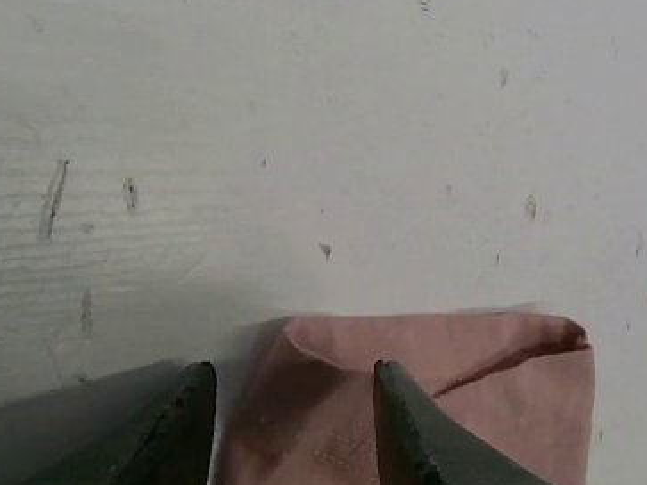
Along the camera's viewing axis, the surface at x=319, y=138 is 17.6 centimeters out.
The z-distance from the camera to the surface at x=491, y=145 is 22.6 centimeters.
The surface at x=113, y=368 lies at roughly 13.9 centimeters from the camera.
